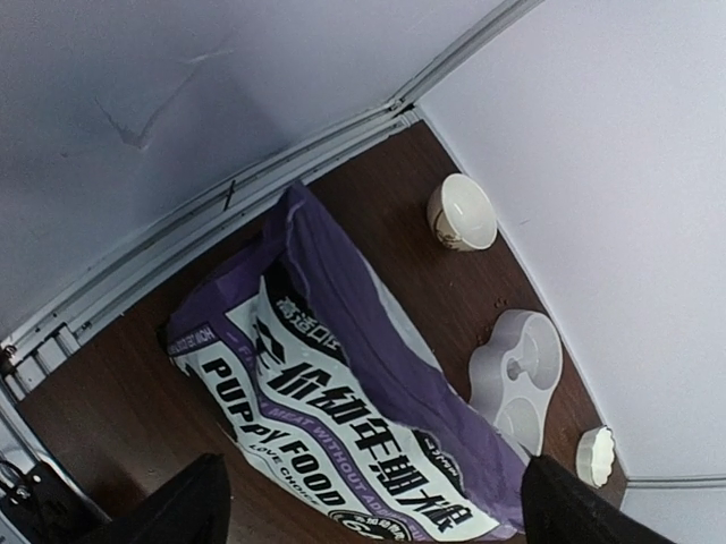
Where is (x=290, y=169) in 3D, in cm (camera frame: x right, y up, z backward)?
(-10.5, 14.6, -46.5)

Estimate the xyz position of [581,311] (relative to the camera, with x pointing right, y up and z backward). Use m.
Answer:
(0.421, -0.056, -0.693)

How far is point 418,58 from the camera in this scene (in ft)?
1.598

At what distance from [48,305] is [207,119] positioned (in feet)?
0.799

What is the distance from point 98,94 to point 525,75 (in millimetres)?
577

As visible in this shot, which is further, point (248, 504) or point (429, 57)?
point (429, 57)

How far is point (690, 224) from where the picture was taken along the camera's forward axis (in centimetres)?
47.0

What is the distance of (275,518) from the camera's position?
1.106 feet

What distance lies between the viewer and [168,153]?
26.8cm

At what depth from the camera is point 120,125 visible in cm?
18.5

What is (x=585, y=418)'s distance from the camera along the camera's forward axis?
2.388ft

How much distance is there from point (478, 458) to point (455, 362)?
0.406 meters

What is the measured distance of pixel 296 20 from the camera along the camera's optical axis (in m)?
0.217

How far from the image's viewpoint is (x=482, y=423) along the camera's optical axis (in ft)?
0.513

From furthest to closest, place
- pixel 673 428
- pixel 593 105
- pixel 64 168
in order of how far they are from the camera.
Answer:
pixel 673 428, pixel 593 105, pixel 64 168

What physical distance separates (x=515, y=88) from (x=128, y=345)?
2.077 ft

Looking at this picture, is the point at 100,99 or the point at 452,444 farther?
the point at 100,99

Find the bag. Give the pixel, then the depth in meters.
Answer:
[374,516], 0.214 meters
